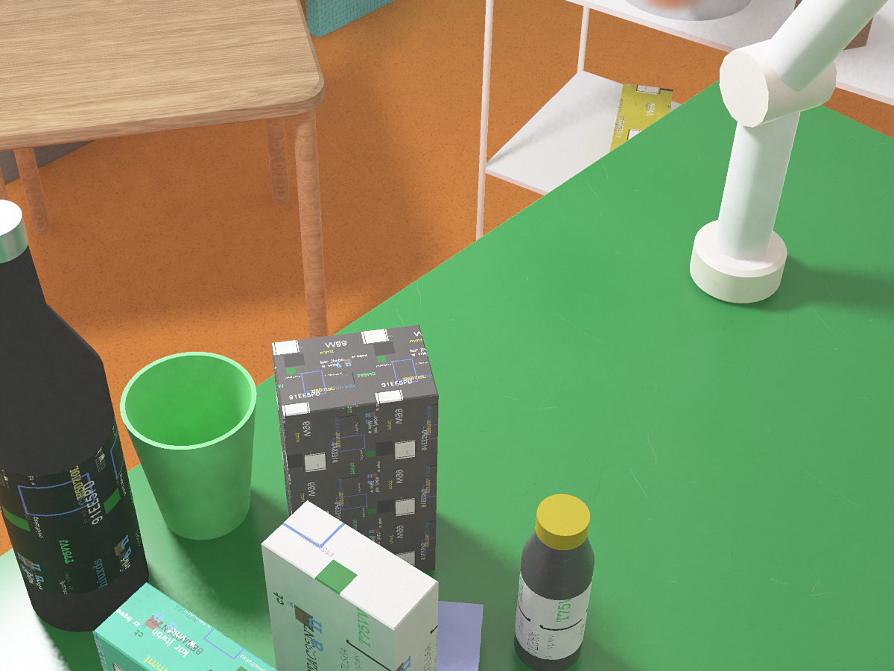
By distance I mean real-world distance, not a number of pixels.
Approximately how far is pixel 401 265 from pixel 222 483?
1269 millimetres

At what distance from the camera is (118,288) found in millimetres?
2069

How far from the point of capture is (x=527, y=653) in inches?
32.94

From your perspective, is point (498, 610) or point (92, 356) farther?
point (498, 610)

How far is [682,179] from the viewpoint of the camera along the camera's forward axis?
3.961 feet

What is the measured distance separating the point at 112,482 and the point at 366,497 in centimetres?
15.1

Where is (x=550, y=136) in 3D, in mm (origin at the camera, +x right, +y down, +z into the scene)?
(141, -271, 1868)

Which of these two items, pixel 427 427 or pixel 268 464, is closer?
pixel 427 427

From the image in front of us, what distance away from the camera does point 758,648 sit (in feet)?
2.81

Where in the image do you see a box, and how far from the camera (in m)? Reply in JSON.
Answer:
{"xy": [363, 435], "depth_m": 0.792}

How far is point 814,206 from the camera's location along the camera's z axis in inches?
46.55

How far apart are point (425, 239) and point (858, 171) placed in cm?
102.6

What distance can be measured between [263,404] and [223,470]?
0.15 m

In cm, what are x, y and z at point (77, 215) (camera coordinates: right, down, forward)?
(-59.4, -19.3, 219.4)

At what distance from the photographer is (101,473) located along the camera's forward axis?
77.9cm

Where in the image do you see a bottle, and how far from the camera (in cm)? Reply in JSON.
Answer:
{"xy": [554, 585], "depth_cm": 78.0}

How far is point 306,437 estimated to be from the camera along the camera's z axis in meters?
0.78

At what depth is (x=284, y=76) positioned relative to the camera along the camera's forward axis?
166.7 centimetres

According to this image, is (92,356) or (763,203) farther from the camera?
(763,203)
